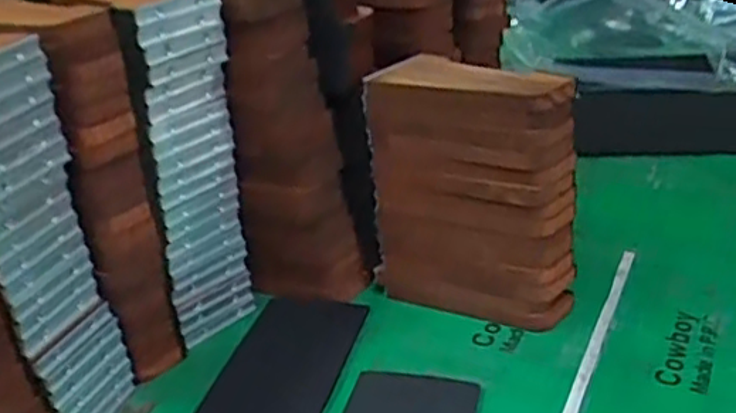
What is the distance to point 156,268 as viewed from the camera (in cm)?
65.9

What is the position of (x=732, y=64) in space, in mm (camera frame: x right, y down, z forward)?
(508, -198, 1120)

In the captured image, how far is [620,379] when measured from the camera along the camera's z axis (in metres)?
0.62

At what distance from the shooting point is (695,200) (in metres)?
0.87

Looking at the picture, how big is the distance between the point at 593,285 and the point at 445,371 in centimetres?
19.6

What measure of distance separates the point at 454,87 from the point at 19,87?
1.036 ft

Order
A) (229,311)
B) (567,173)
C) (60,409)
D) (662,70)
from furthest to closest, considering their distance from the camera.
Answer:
1. (662,70)
2. (229,311)
3. (567,173)
4. (60,409)

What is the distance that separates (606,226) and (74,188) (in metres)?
0.51

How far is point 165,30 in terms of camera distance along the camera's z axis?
595 mm

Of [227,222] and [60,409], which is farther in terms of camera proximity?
[227,222]

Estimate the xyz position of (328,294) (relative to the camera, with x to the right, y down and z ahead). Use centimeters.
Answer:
(-3.8, 8.4, 76.1)

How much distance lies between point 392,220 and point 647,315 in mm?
241

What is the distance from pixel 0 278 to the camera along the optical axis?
1.750 ft

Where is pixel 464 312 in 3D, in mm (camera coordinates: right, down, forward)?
(86, 95, 713)

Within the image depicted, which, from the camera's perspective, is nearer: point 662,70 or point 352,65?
point 352,65

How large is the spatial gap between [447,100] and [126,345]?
0.33 meters

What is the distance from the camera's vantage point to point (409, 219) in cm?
70.3

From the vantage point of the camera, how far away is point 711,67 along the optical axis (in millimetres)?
1099

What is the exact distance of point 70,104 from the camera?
57.1 cm

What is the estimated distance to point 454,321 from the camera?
711 millimetres

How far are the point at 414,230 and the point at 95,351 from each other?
0.931 ft

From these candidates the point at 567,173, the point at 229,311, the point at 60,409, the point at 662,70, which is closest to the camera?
the point at 60,409
